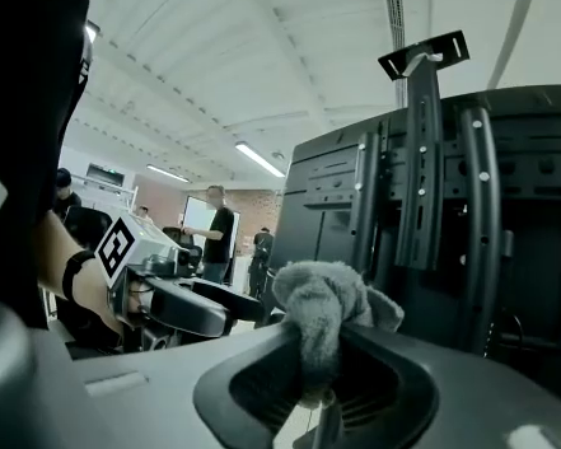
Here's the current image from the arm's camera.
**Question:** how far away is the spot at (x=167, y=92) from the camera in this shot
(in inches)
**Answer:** about 86.1 inches

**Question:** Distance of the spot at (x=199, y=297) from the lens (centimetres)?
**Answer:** about 16.4 centimetres

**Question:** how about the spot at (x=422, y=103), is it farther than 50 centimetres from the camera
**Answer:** no

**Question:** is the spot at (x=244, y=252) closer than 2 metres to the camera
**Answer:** no

